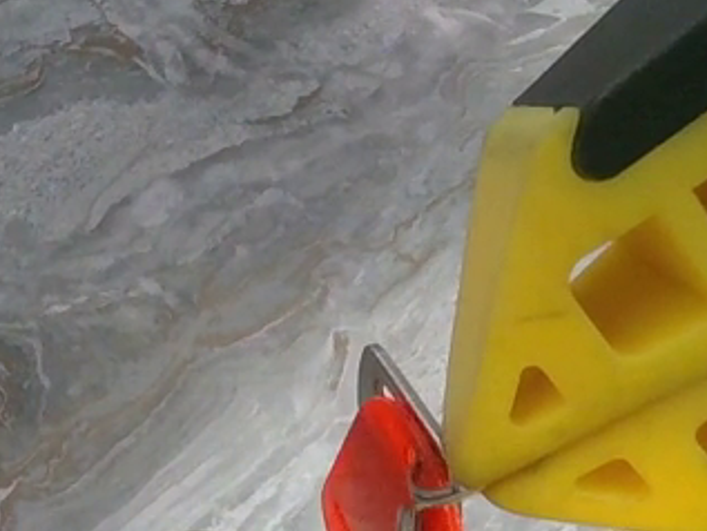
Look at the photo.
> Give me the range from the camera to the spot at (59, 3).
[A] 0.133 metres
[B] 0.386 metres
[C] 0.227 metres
B
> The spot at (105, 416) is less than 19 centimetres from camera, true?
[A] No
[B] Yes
A
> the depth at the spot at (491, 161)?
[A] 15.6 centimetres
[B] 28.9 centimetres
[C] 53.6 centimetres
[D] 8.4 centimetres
D
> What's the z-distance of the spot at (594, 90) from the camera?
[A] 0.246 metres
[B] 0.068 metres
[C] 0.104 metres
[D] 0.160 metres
B
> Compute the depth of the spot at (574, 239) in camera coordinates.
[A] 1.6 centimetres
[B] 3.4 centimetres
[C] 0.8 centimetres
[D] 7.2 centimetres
D
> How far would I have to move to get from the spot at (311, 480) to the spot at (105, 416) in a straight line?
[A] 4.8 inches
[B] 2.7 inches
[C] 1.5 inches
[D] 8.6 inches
B
